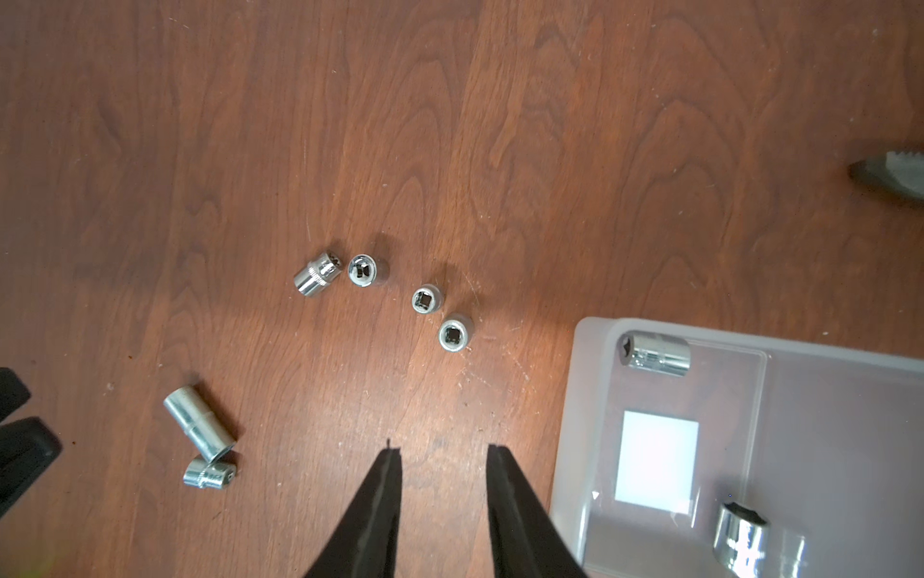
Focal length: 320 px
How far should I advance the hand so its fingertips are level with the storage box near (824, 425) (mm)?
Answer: 54 mm
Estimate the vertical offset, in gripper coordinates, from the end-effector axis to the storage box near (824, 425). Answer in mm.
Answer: down: 43 mm
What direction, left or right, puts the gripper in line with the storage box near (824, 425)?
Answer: right
